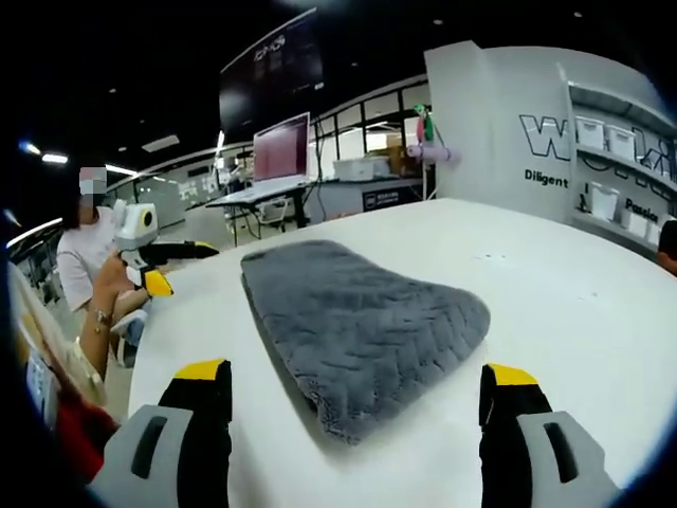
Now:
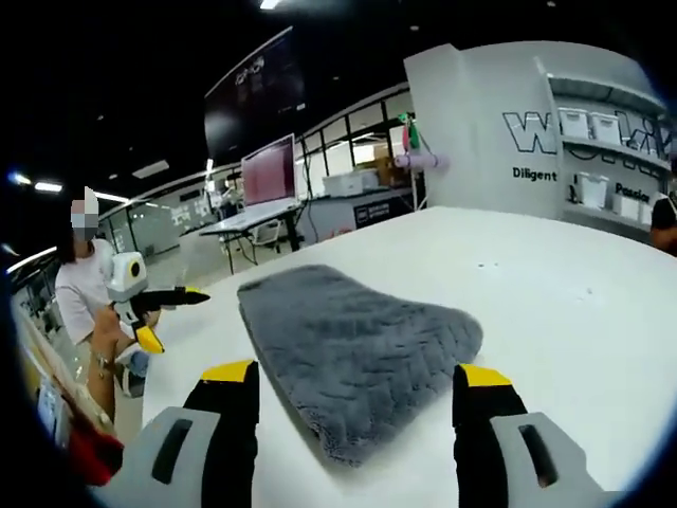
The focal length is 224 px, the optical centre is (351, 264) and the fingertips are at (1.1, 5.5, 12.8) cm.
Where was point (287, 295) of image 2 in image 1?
[291, 266]
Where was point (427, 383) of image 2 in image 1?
[434, 360]
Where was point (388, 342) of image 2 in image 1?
[395, 316]
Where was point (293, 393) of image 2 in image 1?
[292, 360]
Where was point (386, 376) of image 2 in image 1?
[393, 348]
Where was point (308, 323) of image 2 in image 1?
[312, 293]
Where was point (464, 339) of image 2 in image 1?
[473, 320]
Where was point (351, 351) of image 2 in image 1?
[356, 322]
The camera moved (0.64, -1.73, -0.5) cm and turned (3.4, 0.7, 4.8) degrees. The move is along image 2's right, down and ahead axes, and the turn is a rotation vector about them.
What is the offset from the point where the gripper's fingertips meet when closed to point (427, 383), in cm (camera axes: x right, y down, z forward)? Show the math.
Match in image 1: (434, 360)
Lens distortion: too large to triangulate
Depth ≈ 13.9 cm
Right of the camera ≈ 5.5 cm
Down from the camera ≈ 8.7 cm
Offset = (right, down, depth) − fingertips = (5.5, 8.7, 13.9) − (1.1, 5.5, 12.8) = (4.4, 3.2, 1.1) cm
Would the fingertips close on that exact spot? no
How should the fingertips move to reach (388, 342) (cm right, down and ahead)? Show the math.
Match in image 1: (395, 316)
Lens distortion: too large to triangulate
Depth ≈ 18.7 cm
Right of the camera ≈ 3.3 cm
Down from the camera ≈ 6.9 cm
Offset = (right, down, depth) − fingertips = (3.3, 6.9, 18.7) − (1.1, 5.5, 12.8) = (2.2, 1.4, 5.9) cm
Would the fingertips close on that exact spot? no
